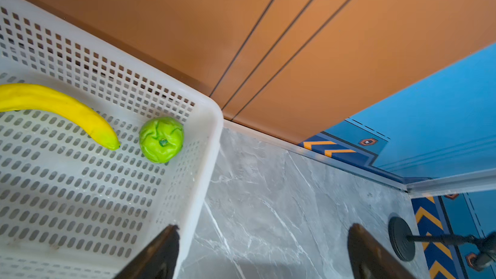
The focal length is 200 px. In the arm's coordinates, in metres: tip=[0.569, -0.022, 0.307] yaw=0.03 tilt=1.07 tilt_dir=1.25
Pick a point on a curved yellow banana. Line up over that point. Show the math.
Curved yellow banana: at (83, 118)
Where the gripper would land: (159, 240)
Gap right in the image ≈ -0.135 m
Gap up in the image ≈ 0.139 m
Image right, in the arm's axes = (cos(yaw), sin(yaw)) = (cos(0.03), sin(0.03)) = (1.000, 0.030)
Image up, in the arm's axes = (-sin(yaw), cos(yaw)) = (-0.030, 1.000)
Move = gap right · image right + gap up · image up = -0.135 · (1.000, 0.030) + 0.139 · (-0.030, 1.000) = (-0.139, 0.135) m
New position = tip + move = (0.569, -0.022) + (-0.139, 0.135) = (0.430, 0.113) m
Length of the move = √((-0.139)² + 0.135²) = 0.194 m
Already lined up (within 0.02 m)? 0.194 ≥ 0.02, so no
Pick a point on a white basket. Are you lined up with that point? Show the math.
White basket: at (79, 202)
Where the gripper would land: (159, 240)
Gap right in the image ≈ -0.110 m
Gap up in the image ≈ 0.042 m
Image right, in the arm's axes = (cos(yaw), sin(yaw)) = (cos(0.03), sin(0.03)) = (1.000, 0.030)
Image up, in the arm's axes = (-sin(yaw), cos(yaw)) = (-0.030, 1.000)
Move = gap right · image right + gap up · image up = -0.110 · (1.000, 0.030) + 0.042 · (-0.030, 1.000) = (-0.111, 0.039) m
New position = tip + move = (0.569, -0.022) + (-0.111, 0.039) = (0.458, 0.017) m
Length of the move = √((-0.111)² + 0.039²) = 0.118 m
Lined up (within 0.02 m)? 0.118 ≥ 0.02, so no
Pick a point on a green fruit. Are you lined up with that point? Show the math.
Green fruit: at (161, 130)
Where the gripper would land: (159, 240)
Gap right in the image ≈ -0.038 m
Gap up in the image ≈ 0.131 m
Image right, in the arm's axes = (cos(yaw), sin(yaw)) = (cos(0.03), sin(0.03)) = (1.000, 0.030)
Image up, in the arm's axes = (-sin(yaw), cos(yaw)) = (-0.030, 1.000)
Move = gap right · image right + gap up · image up = -0.038 · (1.000, 0.030) + 0.131 · (-0.030, 1.000) = (-0.042, 0.130) m
New position = tip + move = (0.569, -0.022) + (-0.042, 0.130) = (0.527, 0.108) m
Length of the move = √((-0.042)² + 0.130²) = 0.137 m
Lined up (within 0.02 m)? 0.137 ≥ 0.02, so no
